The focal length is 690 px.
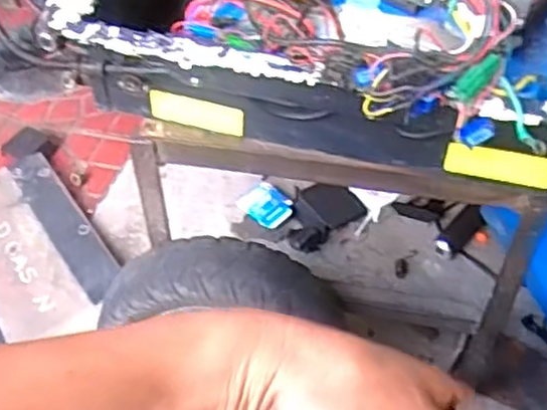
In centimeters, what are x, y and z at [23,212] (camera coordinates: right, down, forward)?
(-36.2, 1.1, 99.7)

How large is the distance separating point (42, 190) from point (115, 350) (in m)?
0.827

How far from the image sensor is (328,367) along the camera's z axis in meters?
0.262

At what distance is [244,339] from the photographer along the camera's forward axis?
10.47 inches

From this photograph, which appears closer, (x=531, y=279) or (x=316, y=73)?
(x=316, y=73)

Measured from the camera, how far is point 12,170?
1.051 metres

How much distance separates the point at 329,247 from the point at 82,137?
45.1 cm

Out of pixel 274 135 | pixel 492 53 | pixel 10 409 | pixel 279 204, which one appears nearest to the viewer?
pixel 10 409

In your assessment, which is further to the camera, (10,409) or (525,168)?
(525,168)

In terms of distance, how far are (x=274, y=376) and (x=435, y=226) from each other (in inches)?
30.37

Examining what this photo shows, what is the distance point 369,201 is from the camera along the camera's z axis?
3.275ft

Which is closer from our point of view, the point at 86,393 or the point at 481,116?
the point at 86,393

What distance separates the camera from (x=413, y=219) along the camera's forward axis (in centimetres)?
101.8

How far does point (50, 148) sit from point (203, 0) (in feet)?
1.984

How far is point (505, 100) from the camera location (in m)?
0.473

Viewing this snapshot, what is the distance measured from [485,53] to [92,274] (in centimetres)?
62.8

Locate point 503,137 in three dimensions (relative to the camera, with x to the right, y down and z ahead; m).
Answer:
(0.154, -0.046, 0.466)

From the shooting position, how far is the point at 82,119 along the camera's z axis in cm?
116.5

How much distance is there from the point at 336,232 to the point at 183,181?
255 millimetres

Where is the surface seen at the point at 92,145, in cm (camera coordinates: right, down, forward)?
(-29.2, -9.6, 110.9)

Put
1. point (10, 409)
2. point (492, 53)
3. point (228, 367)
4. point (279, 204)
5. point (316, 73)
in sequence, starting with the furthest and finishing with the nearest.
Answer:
point (279, 204)
point (316, 73)
point (492, 53)
point (228, 367)
point (10, 409)

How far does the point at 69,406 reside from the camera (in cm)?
23.1

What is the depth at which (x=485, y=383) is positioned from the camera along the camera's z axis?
0.855 m
